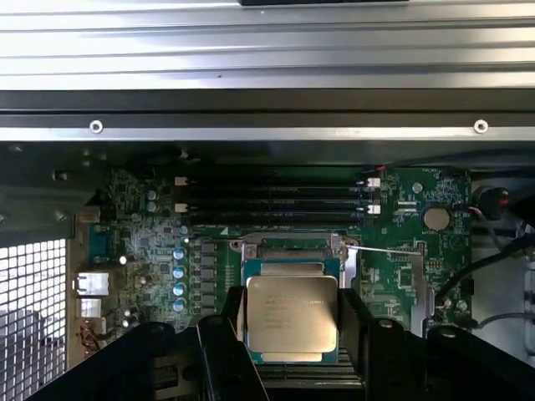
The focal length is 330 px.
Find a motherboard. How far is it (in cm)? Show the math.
Pixel: (179, 230)
Endpoints: (89, 249), (470, 250)
Apparent span = √((470 − 89)² + (250 − 249)²) = 381 px
Actual span ≈ 30.8 cm
Depth = focal length × actual span ÷ apparent span = 330 × 30.8 ÷ 381 = 26.7 cm
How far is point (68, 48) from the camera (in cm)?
30.0
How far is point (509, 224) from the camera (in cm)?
28.1
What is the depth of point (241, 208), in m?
0.269
